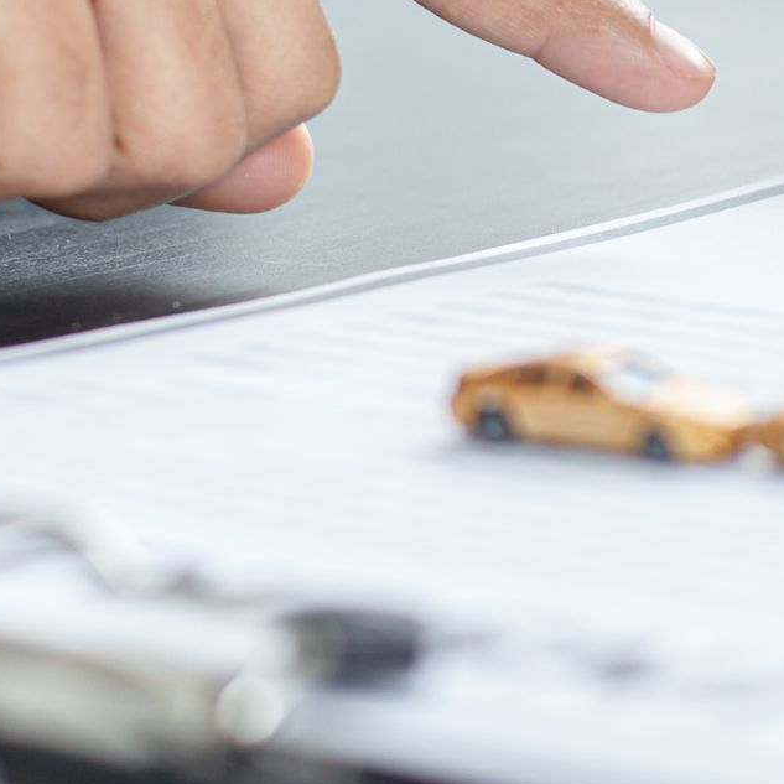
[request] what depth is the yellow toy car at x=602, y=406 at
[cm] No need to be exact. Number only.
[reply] 51
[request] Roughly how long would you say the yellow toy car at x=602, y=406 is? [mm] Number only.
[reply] 37
